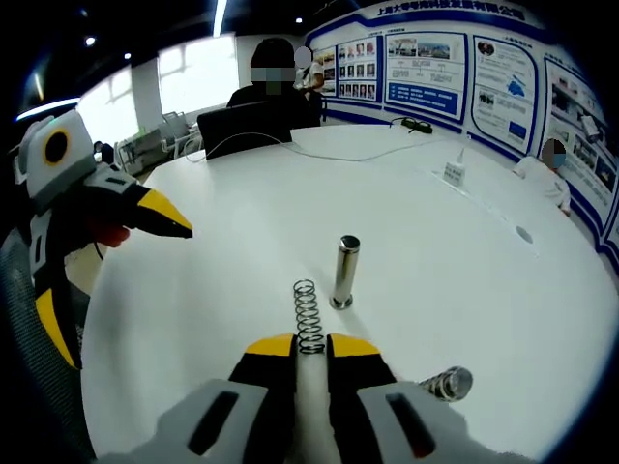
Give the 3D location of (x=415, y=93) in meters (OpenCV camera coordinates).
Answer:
(1.206, -1.723, 1.713)

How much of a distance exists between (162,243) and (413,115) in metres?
2.684

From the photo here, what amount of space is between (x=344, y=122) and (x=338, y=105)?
369 mm

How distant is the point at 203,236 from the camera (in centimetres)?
20.5

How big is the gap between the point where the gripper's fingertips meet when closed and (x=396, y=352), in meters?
0.054

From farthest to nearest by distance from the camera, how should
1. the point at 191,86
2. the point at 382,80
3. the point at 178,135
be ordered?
the point at 191,86 > the point at 382,80 > the point at 178,135

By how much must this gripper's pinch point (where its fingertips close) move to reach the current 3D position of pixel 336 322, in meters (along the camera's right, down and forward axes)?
(0.012, -0.005, 0.006)

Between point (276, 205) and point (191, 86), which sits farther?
point (191, 86)

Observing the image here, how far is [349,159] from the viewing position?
36.8 cm

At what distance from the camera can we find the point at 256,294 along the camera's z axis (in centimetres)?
15.0

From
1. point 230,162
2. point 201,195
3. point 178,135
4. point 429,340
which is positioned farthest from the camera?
point 178,135

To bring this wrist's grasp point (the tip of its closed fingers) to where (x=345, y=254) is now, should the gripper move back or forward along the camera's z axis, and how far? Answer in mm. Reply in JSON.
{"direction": "back", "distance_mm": 20}

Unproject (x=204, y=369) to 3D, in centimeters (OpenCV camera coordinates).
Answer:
(-7.2, 8.7, 10.0)

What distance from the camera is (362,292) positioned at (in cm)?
14.9

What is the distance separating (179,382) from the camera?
89 millimetres

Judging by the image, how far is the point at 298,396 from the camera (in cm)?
9.2

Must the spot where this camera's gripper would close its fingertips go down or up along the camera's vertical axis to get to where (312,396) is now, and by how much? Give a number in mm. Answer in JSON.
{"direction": "down", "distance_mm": 30}

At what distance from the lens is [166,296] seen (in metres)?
0.143

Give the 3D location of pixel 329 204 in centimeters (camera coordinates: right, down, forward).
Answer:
(2.0, -4.2, 24.5)

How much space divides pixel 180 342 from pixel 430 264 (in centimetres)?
22.1

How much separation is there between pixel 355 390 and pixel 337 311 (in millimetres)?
83

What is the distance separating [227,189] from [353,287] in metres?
0.242

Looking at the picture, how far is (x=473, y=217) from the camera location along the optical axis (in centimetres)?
22.5

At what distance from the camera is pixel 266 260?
17.7cm

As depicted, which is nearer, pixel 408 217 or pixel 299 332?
pixel 299 332

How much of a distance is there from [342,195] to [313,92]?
2204mm

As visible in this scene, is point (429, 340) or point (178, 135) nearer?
point (429, 340)
